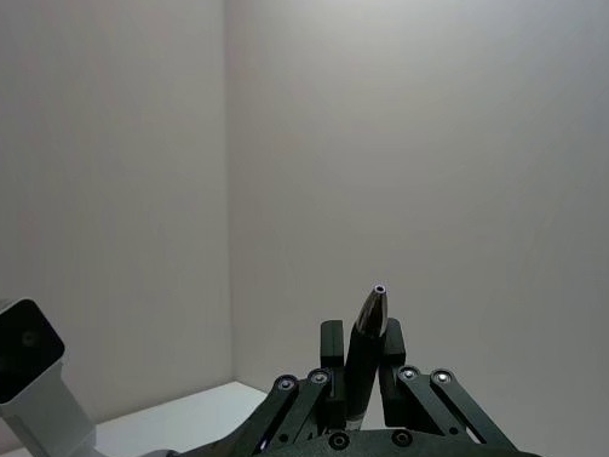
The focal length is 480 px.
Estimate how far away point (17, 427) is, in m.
0.263
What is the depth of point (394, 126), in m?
0.689
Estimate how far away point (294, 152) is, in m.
0.828
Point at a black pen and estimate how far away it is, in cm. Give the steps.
Pixel: (366, 346)
Opposite edges: (347, 354), (379, 360)
Span in the image = √((379 - 347)² + (360 - 354)²) = 33 px
Real span ≈ 1.1 cm
Depth = focal length · real span / span in the image = 480 · 1.1 / 33 = 16.0 cm
